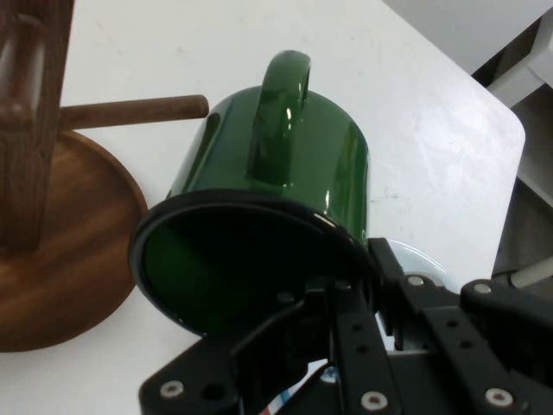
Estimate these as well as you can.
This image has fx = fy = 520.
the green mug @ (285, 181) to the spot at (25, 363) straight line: 218 millimeters
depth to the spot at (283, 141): 152 millimeters
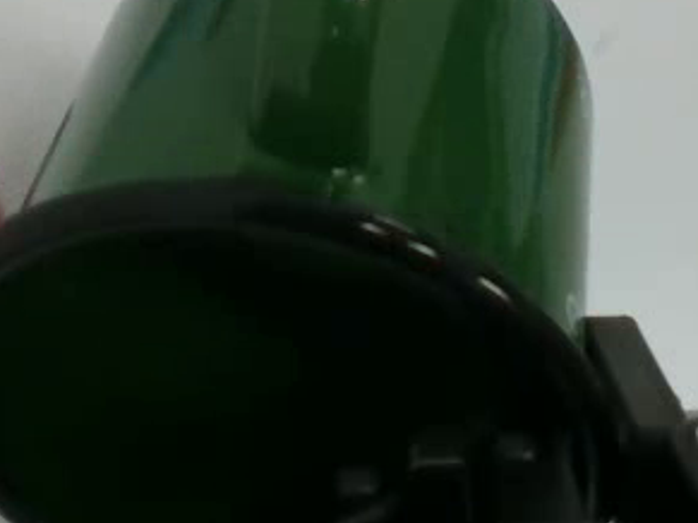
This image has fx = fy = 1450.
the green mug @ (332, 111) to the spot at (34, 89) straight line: 257 millimeters
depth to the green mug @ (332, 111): 153 millimeters
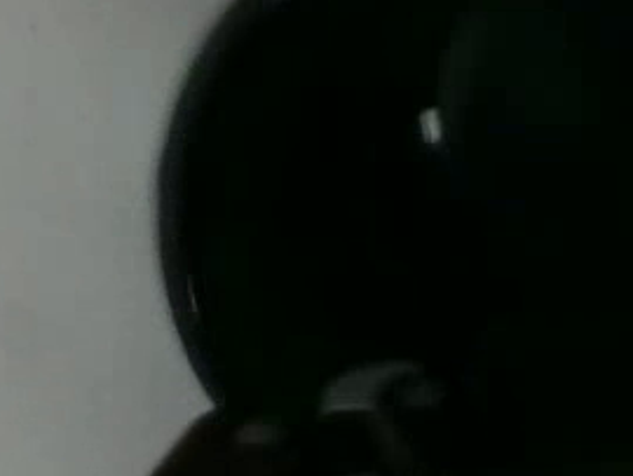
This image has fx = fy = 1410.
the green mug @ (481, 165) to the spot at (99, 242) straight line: 79 millimeters
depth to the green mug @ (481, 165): 243 millimeters
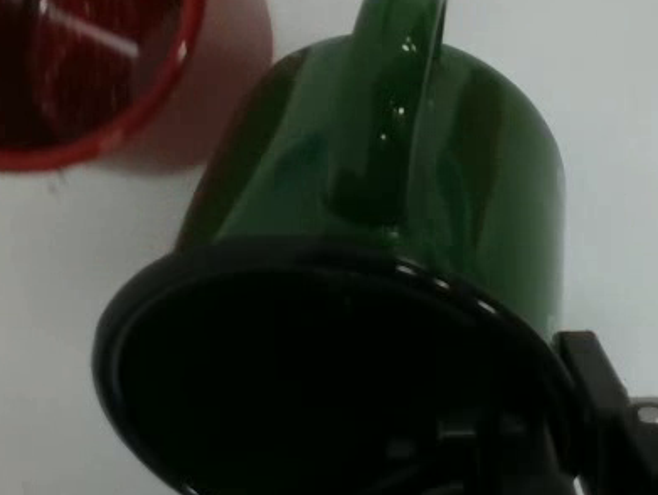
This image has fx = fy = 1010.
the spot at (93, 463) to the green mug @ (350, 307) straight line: 153 millimeters
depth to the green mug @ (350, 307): 230 millimeters
